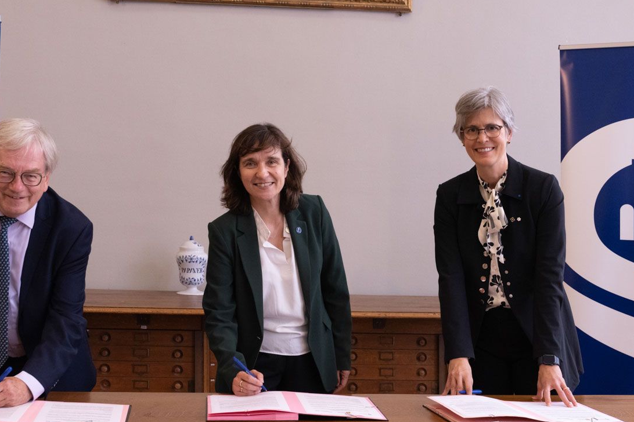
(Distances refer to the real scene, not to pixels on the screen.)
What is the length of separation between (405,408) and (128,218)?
2434 mm

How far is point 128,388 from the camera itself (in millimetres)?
3455

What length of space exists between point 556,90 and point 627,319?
1.60 m

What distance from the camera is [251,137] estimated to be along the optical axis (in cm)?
228

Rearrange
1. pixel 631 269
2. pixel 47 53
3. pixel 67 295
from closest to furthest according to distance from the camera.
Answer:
pixel 67 295 → pixel 631 269 → pixel 47 53

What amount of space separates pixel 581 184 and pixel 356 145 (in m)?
1.29

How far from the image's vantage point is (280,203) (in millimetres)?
2403

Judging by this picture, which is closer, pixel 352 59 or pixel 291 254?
pixel 291 254

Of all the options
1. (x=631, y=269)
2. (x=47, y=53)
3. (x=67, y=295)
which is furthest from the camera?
(x=47, y=53)

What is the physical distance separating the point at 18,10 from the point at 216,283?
242cm

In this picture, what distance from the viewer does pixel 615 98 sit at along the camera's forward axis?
10.9ft

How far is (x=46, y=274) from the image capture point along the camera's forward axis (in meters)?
2.11

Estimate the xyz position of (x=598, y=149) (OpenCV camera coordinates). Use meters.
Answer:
(1.16, -0.25, 3.30)

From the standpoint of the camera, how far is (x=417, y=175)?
425 cm

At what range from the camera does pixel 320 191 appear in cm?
418

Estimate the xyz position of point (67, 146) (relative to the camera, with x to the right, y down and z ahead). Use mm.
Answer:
(-1327, -342, 3985)

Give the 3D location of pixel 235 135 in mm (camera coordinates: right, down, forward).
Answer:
(-451, -415, 4203)

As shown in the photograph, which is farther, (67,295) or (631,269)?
(631,269)

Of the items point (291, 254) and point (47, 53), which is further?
point (47, 53)

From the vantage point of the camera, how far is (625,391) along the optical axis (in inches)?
128

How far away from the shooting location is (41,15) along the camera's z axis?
12.9ft

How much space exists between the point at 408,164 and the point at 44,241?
8.20ft

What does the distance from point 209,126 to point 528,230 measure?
217cm
